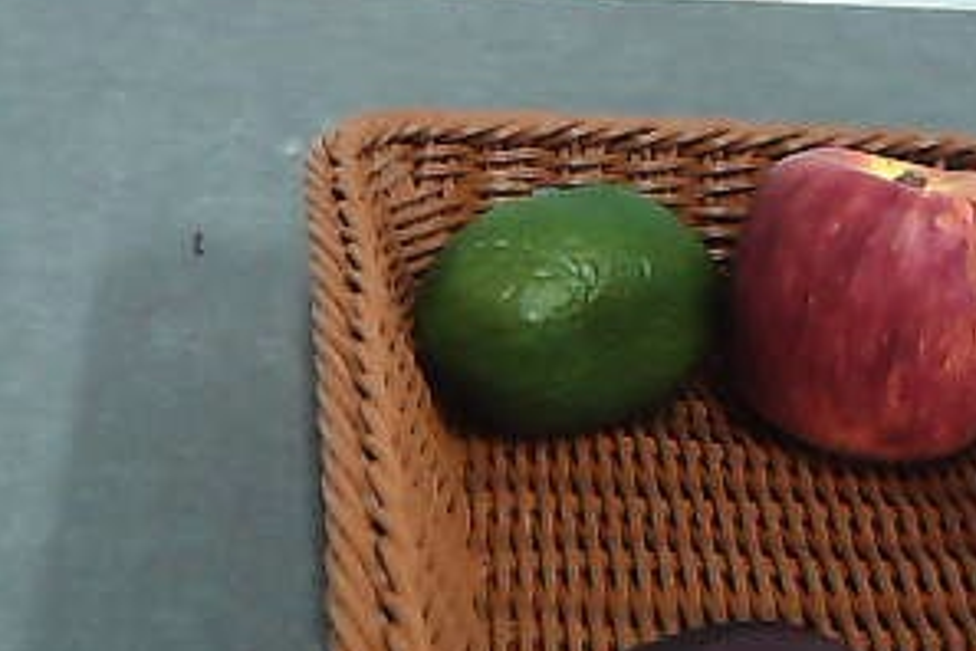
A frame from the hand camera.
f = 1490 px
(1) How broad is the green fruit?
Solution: 7.3 cm.
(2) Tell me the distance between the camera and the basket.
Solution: 32.4 cm.
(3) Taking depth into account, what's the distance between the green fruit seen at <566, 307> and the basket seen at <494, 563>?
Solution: 6.0 cm.
